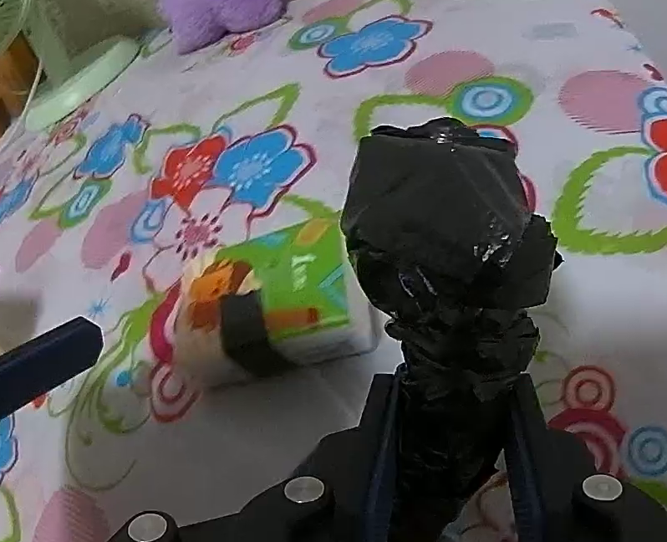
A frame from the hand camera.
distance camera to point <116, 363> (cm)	22.4
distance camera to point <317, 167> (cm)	26.3
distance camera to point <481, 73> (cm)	27.5
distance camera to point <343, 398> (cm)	17.3
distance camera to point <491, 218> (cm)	9.3
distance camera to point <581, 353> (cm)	15.2
